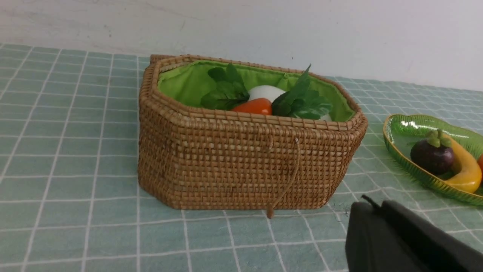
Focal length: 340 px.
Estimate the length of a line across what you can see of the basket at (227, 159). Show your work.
Physical span: about 25.4 cm
Opposite edges: (140, 127), (356, 148)
Apparent span = sqrt((356 - 140)^2 + (148 - 127)^2) = 217 px
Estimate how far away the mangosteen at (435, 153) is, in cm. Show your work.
Physical span: about 6.4 cm
Opposite edges: (420, 166), (450, 141)
Apparent span = sqrt((450 - 420)^2 + (166 - 141)^2) = 39 px
Depth = focal length * physical span / apparent span = 340 * 6.4 / 39 = 55.8 cm
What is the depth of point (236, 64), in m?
0.467
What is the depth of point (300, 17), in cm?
78.8
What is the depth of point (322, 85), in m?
0.484
